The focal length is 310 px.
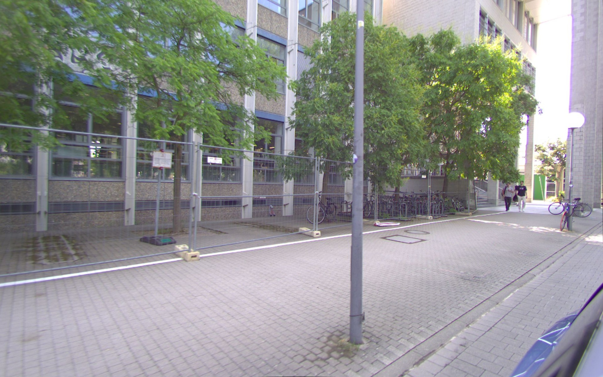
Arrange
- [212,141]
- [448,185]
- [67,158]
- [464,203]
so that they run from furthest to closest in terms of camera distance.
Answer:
[448,185], [464,203], [67,158], [212,141]

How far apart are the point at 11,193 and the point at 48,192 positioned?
95 centimetres

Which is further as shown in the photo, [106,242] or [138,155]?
[138,155]

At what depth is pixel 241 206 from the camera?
1601 cm

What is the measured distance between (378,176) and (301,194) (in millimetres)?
8343

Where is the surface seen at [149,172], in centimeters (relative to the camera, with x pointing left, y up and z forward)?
(622, 51, 1315)

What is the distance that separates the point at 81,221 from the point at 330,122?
979cm

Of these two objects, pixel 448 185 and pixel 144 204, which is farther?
pixel 448 185

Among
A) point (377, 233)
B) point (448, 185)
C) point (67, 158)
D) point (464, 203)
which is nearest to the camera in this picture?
point (377, 233)

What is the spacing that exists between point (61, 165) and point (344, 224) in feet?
33.7

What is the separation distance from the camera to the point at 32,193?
10.6 m

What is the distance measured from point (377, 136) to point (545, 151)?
41477mm

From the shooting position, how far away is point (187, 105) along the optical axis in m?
5.83

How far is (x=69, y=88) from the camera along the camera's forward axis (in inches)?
203

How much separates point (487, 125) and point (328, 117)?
6983 mm

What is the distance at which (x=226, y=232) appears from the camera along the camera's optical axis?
8382mm

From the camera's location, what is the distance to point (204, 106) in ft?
19.7

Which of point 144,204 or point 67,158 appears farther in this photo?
point 144,204

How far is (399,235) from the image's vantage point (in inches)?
345

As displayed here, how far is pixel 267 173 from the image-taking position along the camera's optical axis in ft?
56.6

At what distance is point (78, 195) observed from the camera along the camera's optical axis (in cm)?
1142

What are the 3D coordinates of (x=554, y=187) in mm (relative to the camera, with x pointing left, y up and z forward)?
(-34663, -321, 42042)

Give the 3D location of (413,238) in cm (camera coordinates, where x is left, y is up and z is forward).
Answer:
(-306, -137, 823)
